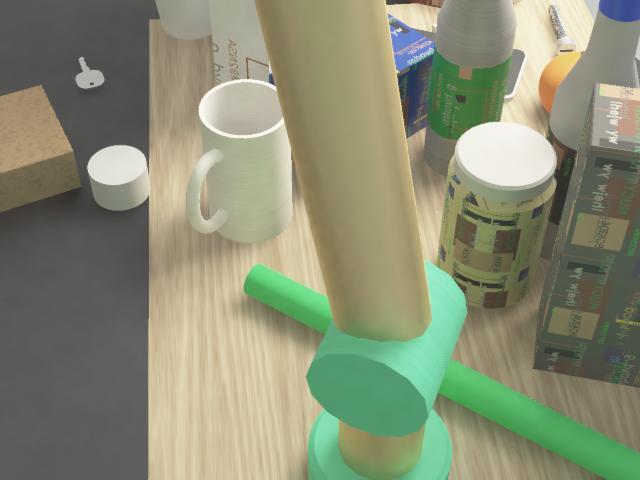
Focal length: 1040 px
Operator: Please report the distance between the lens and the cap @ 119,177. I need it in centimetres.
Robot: 82.2 centimetres
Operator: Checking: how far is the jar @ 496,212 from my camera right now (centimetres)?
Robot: 68.9 centimetres
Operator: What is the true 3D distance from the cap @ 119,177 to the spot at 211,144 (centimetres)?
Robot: 10.9 centimetres
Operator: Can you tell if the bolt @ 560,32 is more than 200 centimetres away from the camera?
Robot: no
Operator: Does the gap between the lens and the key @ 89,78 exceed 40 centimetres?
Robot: yes
